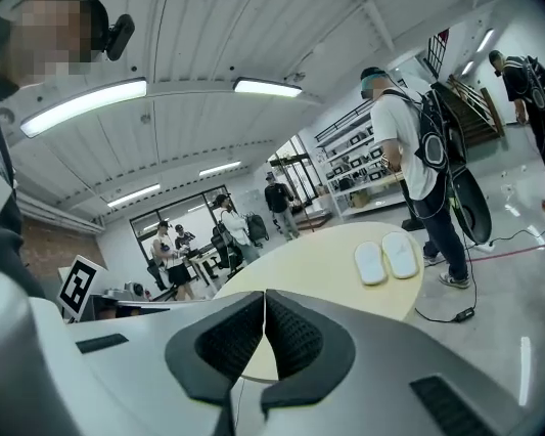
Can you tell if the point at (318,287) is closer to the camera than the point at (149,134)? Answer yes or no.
Yes.
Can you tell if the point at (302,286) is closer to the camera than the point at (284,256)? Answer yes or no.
Yes.
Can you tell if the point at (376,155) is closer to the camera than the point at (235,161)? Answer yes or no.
Yes.
